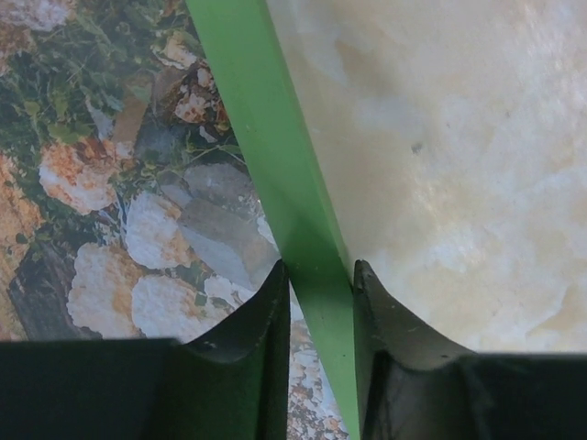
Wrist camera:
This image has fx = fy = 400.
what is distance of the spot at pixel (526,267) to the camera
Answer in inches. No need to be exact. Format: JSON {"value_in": 6}
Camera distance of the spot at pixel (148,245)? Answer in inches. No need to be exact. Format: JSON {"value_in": 7}
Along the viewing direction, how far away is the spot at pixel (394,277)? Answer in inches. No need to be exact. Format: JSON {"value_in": 6}
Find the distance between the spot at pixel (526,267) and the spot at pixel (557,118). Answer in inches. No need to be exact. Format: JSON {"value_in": 2}
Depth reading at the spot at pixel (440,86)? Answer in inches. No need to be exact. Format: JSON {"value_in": 5}
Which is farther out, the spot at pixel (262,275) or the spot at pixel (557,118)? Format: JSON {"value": "spot at pixel (262,275)"}
